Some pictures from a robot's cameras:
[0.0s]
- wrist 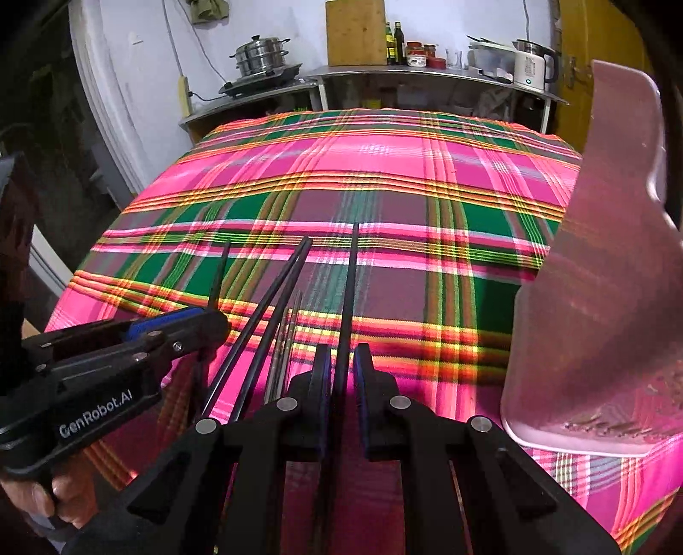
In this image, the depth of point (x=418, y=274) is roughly 15.2 cm.
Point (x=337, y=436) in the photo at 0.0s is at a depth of 10.4 cm.
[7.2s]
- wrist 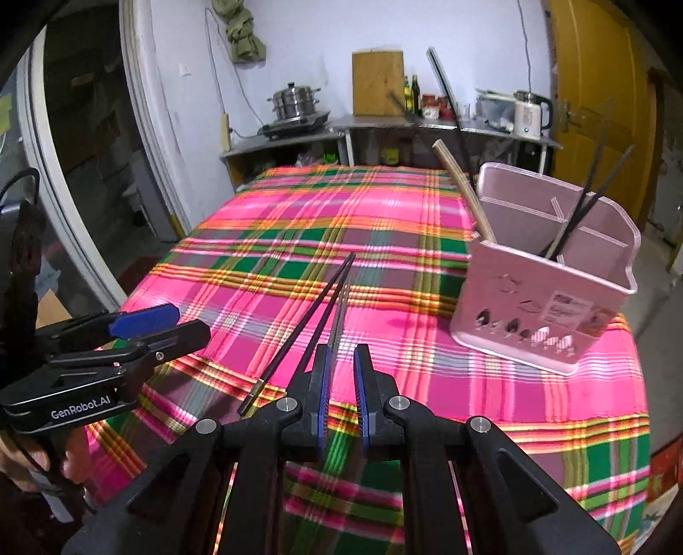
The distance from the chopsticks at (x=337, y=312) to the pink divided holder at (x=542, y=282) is 19.5 cm.
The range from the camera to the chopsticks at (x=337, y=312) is 27.3 cm.
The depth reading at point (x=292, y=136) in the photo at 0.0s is 33.9 cm.
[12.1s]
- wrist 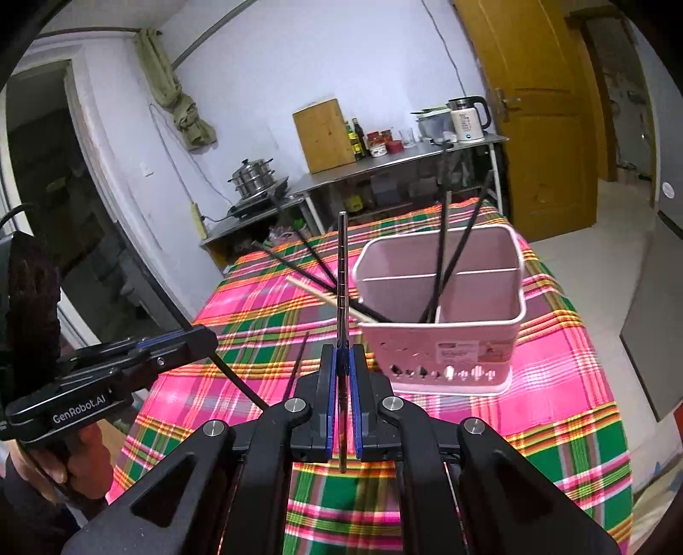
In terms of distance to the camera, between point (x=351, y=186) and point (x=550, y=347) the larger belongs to point (x=351, y=186).
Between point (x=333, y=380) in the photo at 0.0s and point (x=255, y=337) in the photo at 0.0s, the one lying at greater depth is point (x=255, y=337) in the photo at 0.0s.
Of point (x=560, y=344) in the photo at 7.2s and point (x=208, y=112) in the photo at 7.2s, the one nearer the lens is point (x=560, y=344) in the photo at 7.2s.
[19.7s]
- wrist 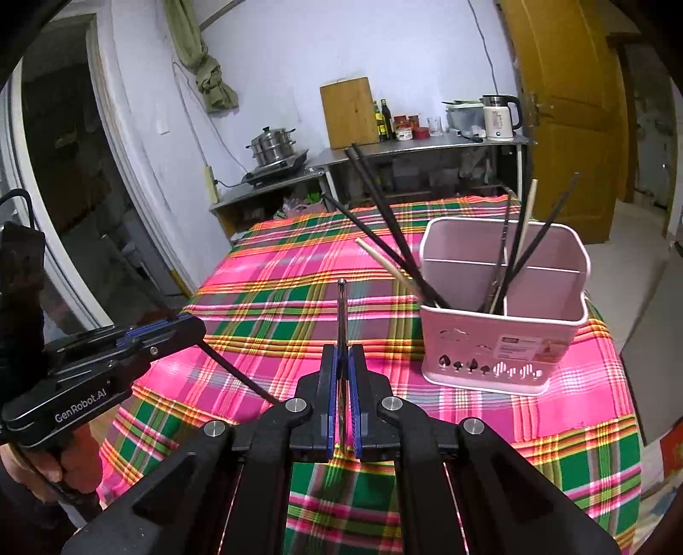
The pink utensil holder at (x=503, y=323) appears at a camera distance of 16.7 cm.
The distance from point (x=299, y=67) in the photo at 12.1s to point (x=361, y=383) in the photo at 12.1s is 182.8 cm.
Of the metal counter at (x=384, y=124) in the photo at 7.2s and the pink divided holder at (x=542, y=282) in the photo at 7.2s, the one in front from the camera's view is the pink divided holder.
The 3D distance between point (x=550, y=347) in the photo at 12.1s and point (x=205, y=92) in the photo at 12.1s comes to 213.7 cm.
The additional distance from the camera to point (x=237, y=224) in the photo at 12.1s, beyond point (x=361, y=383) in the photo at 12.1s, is 129.2 cm.
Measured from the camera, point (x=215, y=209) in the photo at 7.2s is 136.9 cm away.
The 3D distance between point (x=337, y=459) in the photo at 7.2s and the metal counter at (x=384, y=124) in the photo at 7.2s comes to 127.6 cm.
